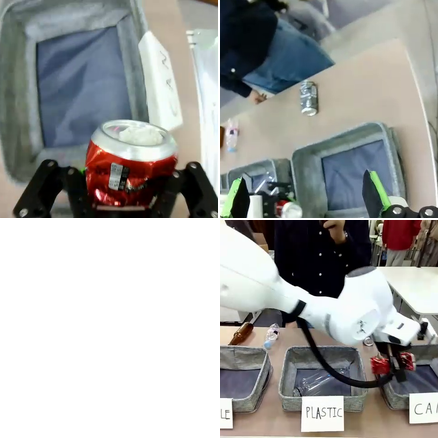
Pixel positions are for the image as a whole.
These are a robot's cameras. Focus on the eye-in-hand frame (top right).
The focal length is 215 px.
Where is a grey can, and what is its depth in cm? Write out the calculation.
Position in the image: (310, 97)
Edge pixels: (309, 81), (309, 116)
Size in the image = 116 - 81 = 35 px
Real size ≈ 12.1 cm
Depth = focal length × real size / size in the image = 215 × 12.1 / 35 = 74.3 cm
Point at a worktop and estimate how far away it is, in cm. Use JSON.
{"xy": [374, 85], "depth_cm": 59.7}
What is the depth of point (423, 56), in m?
1.289
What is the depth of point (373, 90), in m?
0.596
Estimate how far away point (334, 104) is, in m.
0.684
